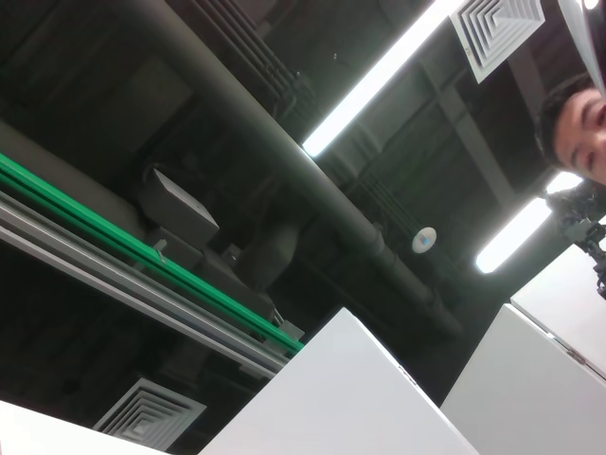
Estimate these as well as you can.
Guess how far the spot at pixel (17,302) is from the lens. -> 254 cm
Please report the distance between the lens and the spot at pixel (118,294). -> 225 cm
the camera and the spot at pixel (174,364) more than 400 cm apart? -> nope
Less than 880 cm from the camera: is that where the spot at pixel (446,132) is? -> yep
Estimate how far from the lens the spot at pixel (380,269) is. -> 398 cm
